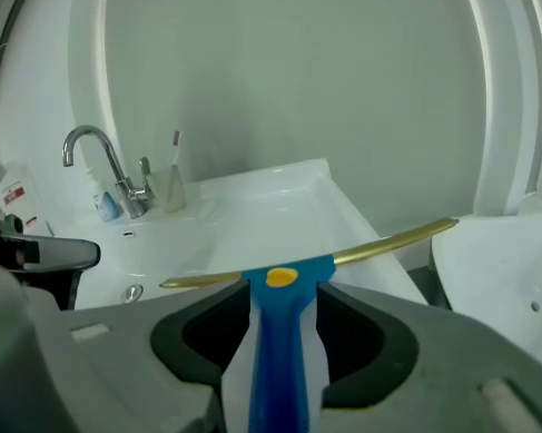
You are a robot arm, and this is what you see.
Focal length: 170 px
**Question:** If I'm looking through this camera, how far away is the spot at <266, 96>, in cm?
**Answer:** Around 40.6 cm

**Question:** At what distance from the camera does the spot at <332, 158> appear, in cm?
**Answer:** Around 47.5 cm

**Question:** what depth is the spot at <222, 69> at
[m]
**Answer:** Around 0.374 m

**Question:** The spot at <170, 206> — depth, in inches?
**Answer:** Around 14.5 in

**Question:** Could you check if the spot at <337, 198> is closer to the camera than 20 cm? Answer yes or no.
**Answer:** No

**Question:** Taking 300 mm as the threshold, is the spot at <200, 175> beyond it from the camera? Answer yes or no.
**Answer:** Yes

